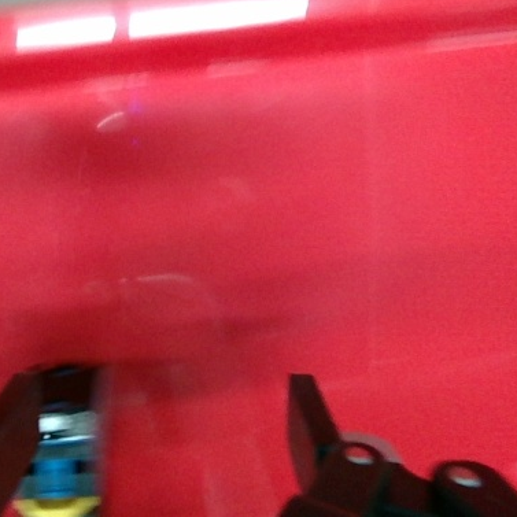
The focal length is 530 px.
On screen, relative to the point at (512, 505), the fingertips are higher.
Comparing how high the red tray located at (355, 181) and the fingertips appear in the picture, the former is higher.
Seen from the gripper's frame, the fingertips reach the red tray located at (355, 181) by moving 0.073 m right, 0.063 m up and 0.051 m forward.
